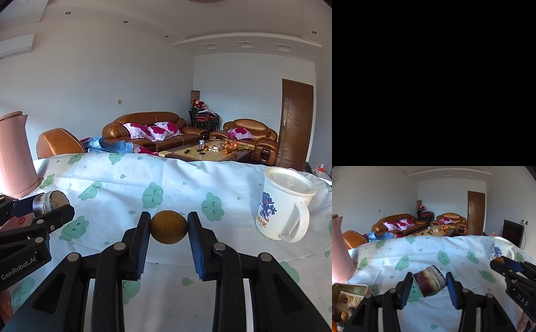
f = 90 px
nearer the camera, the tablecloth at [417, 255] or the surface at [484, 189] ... the tablecloth at [417, 255]
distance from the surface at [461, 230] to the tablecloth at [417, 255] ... 302 cm
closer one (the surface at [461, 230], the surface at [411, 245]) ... the surface at [411, 245]
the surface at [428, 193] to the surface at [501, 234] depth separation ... 216 cm
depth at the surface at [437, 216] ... 385 cm
